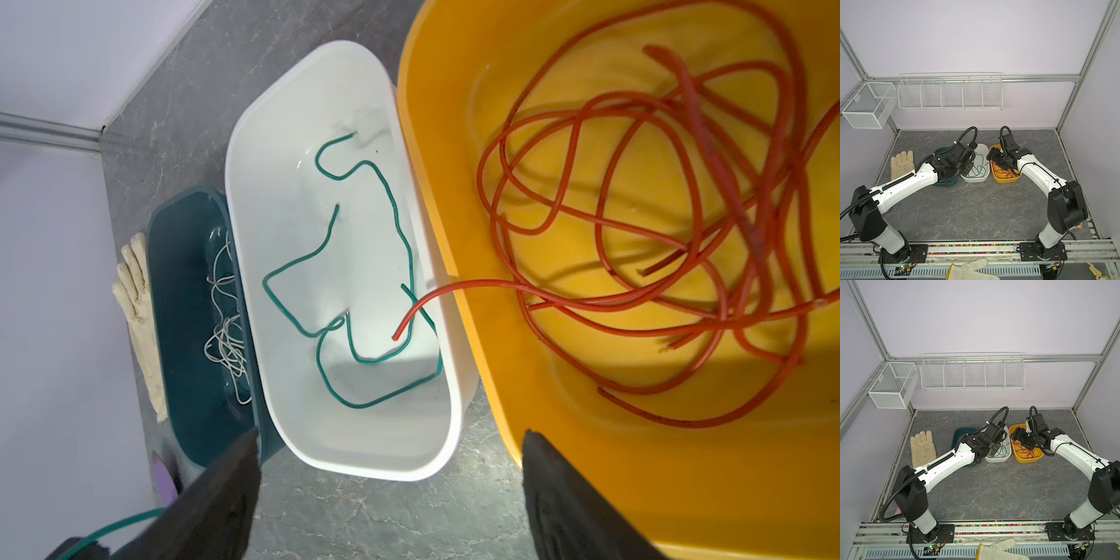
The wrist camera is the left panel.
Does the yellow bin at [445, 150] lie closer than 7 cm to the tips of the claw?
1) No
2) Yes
1) No
